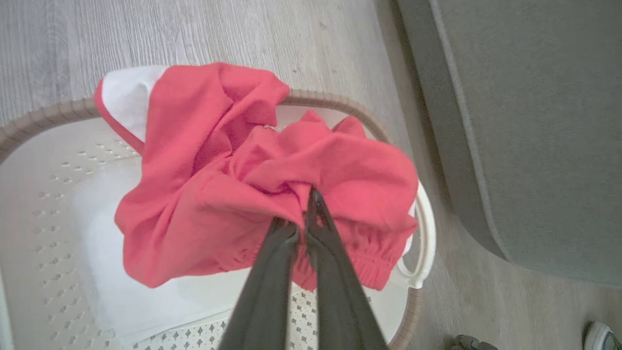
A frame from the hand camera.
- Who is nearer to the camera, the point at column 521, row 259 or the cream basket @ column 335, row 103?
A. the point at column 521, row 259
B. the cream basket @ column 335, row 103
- B.
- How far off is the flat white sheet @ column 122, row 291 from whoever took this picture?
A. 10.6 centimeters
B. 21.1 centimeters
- B.
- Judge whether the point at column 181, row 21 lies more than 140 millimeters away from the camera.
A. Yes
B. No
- A.
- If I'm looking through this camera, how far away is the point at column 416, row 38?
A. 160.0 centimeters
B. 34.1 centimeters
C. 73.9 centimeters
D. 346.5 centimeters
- B.
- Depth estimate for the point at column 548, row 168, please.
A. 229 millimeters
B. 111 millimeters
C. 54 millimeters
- A.
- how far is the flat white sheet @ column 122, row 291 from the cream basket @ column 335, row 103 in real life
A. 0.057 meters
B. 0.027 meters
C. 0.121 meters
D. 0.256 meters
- D.
